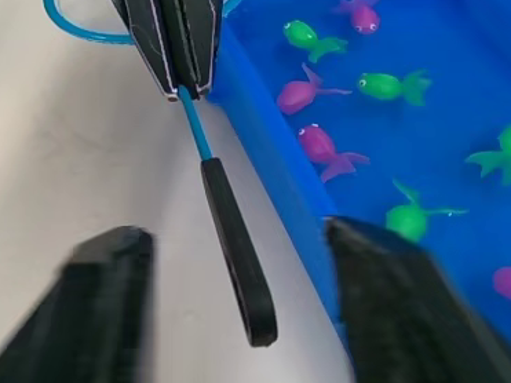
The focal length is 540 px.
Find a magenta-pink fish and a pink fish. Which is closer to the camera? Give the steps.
Magenta-pink fish: at (360, 7), depth ≈ 33.7 cm
Pink fish: at (320, 149), depth ≈ 27.6 cm
Compare the depths: 27.6 < 33.7
Answer: pink fish
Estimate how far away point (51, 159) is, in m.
0.330
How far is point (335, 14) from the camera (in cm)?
34.6
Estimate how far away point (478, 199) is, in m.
0.267
